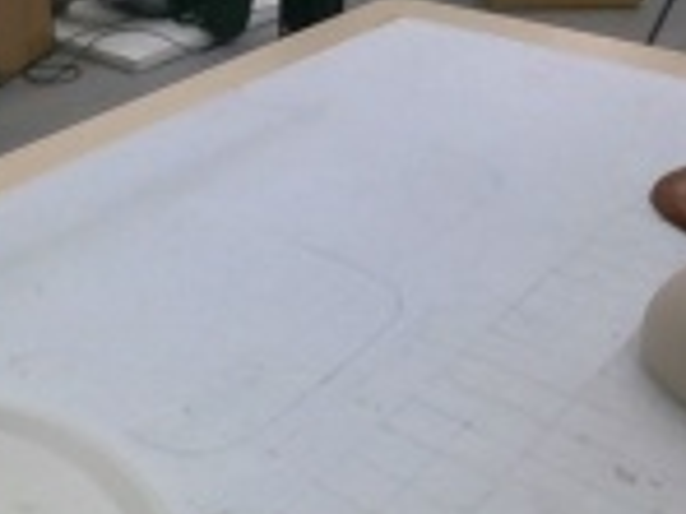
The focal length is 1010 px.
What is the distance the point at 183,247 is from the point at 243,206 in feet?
0.166

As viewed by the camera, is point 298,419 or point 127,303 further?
point 127,303

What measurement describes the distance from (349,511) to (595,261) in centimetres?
19.9

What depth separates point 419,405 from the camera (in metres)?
0.384

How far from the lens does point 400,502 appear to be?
34.0 centimetres

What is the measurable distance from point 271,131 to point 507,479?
0.993 feet

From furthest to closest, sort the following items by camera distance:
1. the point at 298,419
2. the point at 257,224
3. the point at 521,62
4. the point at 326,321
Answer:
the point at 521,62, the point at 257,224, the point at 326,321, the point at 298,419

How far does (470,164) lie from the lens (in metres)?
0.564

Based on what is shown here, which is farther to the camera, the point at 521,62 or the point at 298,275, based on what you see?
the point at 521,62

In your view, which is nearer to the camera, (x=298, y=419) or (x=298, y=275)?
(x=298, y=419)

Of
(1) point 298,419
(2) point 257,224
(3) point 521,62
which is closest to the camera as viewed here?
(1) point 298,419

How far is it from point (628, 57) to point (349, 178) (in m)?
0.295

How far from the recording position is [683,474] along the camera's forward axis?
1.172 feet

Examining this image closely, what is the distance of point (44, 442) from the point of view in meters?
0.341

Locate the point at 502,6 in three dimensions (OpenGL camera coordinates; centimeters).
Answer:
(44.9, 71.8, -291.8)

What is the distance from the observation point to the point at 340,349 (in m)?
0.411

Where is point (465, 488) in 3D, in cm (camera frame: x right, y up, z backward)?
(4.0, -7.8, -34.7)

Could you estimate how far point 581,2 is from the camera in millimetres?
2899

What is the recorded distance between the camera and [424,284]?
17.96 inches

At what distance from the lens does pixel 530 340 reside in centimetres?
42.2

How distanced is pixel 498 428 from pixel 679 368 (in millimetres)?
70

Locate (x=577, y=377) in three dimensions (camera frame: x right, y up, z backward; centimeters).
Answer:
(8.9, -4.6, -40.1)
